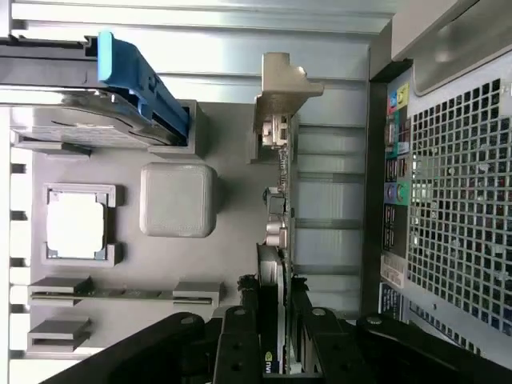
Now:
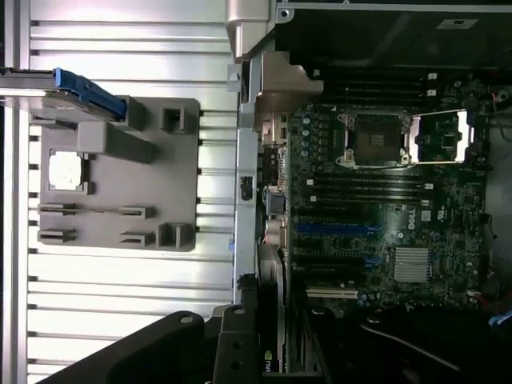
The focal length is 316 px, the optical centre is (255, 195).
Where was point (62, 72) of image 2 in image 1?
[115, 45]
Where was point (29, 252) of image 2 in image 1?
[11, 356]
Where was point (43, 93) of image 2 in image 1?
[60, 97]
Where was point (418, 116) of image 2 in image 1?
out of view
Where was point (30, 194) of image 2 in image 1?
[12, 261]
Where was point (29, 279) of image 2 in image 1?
out of view
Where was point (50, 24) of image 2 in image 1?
out of view
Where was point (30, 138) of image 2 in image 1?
[13, 167]
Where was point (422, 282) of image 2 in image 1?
out of view
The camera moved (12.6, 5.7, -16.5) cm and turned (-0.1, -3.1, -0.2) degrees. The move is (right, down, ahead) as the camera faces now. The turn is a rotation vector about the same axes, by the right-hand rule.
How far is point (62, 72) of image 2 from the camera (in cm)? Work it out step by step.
In image 1: (115, 45)
Lens distortion: small
Without the rotation = (115, 45) rotated by (0.1, 3.1, 0.2) degrees = (135, 47)
Disparity in x = 135 − 62 = 73 px
Pixels from centre = 135 − 255 = -120 px
Depth = (focal length × move right − pixels from centre × move ahead) / disparity = (316 × 12.6 − (-120) × (-16.5)) / 73 = (3981.6 − 1980) / 73 = 2001.6 / 73 = 27.4 cm
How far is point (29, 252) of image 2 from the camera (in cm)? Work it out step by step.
In image 1: (11, 356)
Lens distortion: small
Without the rotation = (11, 356) rotated by (0.1, 3.1, 0.2) degrees = (37, 348)
Disparity in y = 348 − 252 = 96 px
Pixels from centre = 348 − 195 = 153 px
Depth = (focal length × move down − pixels from centre × move ahead) / disparity = (316 × 5.7 − 153 × (-16.5)) / 96 = (1801.2 − (-2524.5)) / 96 = 4325.7 / 96 = 45.1 cm
